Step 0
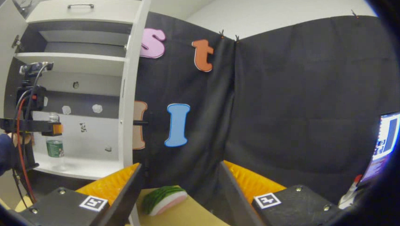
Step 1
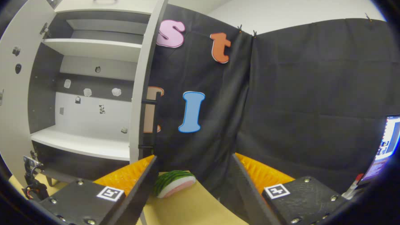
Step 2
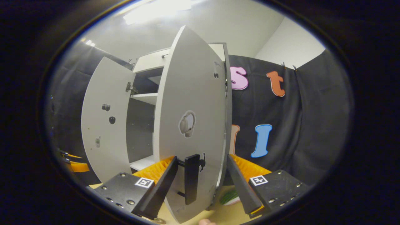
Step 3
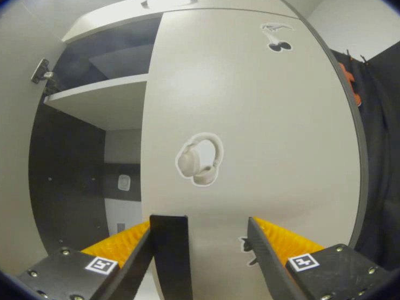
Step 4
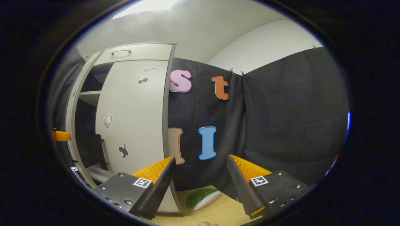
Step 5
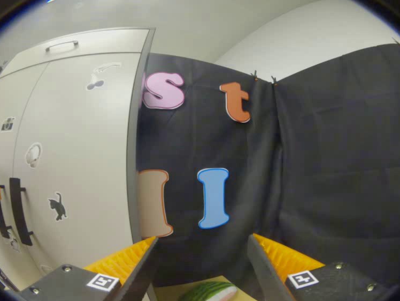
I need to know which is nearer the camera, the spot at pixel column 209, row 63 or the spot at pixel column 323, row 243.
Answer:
The spot at pixel column 323, row 243 is closer.
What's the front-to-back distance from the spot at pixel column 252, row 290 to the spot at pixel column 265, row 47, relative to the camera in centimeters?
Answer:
The spot at pixel column 265, row 47 is farther by 50.7 cm.
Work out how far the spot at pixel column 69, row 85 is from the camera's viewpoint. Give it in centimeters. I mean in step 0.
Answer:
Looks like 48.2 cm.
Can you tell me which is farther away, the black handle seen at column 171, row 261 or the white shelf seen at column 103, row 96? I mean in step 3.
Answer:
The white shelf is the more distant one.
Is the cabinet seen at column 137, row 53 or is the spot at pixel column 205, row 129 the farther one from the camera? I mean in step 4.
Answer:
The spot at pixel column 205, row 129 lies farther out.
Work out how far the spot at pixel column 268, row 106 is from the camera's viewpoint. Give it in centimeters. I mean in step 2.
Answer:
The spot at pixel column 268, row 106 sits about 64.6 cm away.
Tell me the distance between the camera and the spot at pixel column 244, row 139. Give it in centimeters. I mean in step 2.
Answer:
67.3 cm from the camera.
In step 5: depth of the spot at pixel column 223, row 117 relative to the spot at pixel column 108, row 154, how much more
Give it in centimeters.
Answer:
I'd say 55.4 cm.
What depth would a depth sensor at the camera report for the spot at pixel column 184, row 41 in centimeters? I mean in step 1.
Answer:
Maybe 81.6 cm.
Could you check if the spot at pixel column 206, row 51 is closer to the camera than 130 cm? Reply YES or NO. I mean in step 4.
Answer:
NO.
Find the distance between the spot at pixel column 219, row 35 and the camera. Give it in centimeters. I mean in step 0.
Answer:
106.9 cm or so.
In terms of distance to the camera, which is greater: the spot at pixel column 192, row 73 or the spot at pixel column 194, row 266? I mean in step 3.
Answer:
The spot at pixel column 192, row 73, it's more distant.
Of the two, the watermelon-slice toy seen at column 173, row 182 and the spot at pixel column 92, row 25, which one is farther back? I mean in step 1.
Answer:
Farther: the watermelon-slice toy seen at column 173, row 182
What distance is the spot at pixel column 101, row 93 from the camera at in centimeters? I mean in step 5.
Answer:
Roughly 28.5 cm from the viewpoint.
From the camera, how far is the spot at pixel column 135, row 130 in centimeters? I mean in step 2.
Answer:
I'd say 49.8 cm.
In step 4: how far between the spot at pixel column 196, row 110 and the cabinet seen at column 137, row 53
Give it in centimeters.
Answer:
58.5 cm or so.
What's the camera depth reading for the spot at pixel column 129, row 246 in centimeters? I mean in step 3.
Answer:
The camera is 9.3 cm from the spot at pixel column 129, row 246.
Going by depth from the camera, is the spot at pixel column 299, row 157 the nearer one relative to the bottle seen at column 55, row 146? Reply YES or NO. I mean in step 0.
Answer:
NO.
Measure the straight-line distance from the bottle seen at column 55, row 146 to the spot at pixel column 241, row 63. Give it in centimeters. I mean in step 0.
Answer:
It's about 124.2 cm.
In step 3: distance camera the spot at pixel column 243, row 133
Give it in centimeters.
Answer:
15.6 cm.
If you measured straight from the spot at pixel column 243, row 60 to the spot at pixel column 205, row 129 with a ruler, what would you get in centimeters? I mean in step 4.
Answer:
approx 122.0 cm
